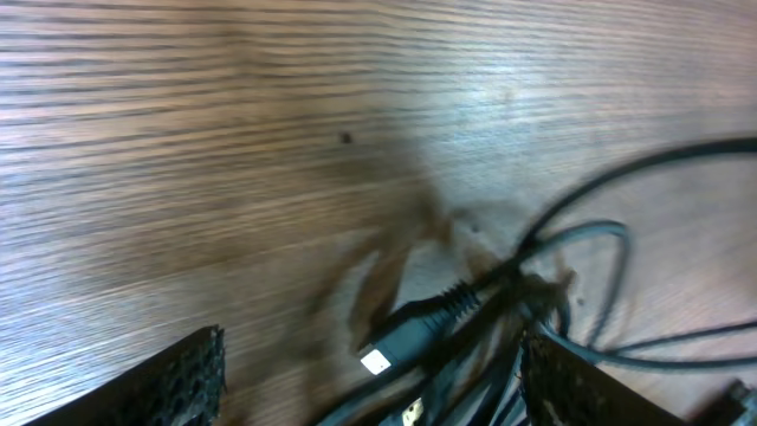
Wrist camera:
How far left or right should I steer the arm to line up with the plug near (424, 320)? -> 0.017 m right
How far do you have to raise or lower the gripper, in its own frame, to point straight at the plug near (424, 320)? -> 0.025 m down
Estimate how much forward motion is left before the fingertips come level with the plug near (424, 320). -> Around 0.040 m
